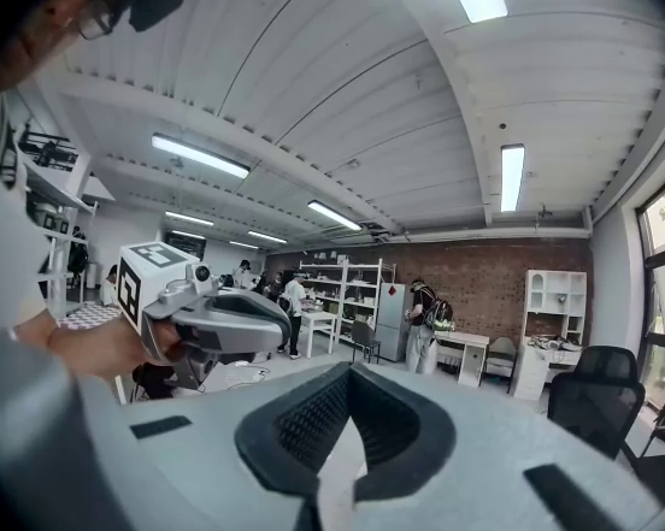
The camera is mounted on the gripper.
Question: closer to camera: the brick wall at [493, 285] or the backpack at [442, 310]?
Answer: Looks like the backpack.

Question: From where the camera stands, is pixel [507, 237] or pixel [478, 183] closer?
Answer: Pixel [478, 183] is nearer.

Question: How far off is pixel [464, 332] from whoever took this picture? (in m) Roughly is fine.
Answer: 2.7 meters from the camera.

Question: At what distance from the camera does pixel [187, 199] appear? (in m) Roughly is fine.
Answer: Pixel [187, 199] sits about 3.7 meters away.

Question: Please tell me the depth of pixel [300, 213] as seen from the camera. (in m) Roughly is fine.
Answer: 4.2 meters from the camera.

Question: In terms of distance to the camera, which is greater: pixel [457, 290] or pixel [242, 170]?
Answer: Pixel [457, 290] is deeper.

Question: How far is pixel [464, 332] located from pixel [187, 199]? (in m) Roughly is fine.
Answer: ~6.7 meters

